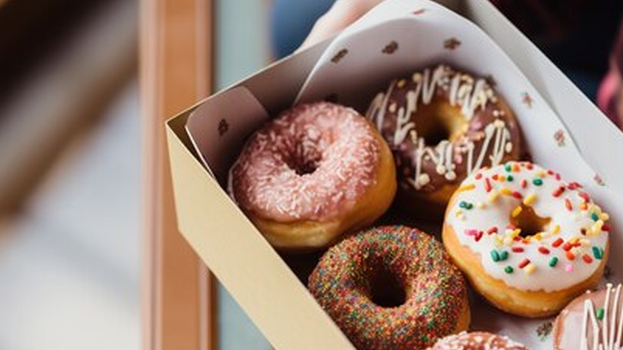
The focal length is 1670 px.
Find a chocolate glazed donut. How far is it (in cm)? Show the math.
Position in the image: (444, 132)
Opposite edges: (392, 149), (509, 109)
Span in the image = √((509 − 392)² + (149 − 109)²) = 124 px
Actual span ≈ 6.9 cm
Distance from the camera = focal length × actual span ÷ span in the image = 1670 × 6.9 ÷ 124 = 92.9 cm
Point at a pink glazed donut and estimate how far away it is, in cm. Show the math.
Position in the image: (313, 175)
Opposite edges: (234, 200), (391, 152)
Span in the image = √((391 − 234)² + (200 − 152)²) = 164 px
Actual span ≈ 8.8 cm
Distance from the camera = focal length × actual span ÷ span in the image = 1670 × 8.8 ÷ 164 = 89.6 cm
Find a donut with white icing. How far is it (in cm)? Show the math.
Position in the image: (526, 237)
Opposite edges: (450, 200), (600, 276)
Span in the image = √((600 − 450)² + (276 − 200)²) = 168 px
Actual span ≈ 8.9 cm
Distance from the camera = focal length × actual span ÷ span in the image = 1670 × 8.9 ÷ 168 = 88.5 cm
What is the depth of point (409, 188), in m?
0.93
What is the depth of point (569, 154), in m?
0.92
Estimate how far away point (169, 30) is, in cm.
118.8
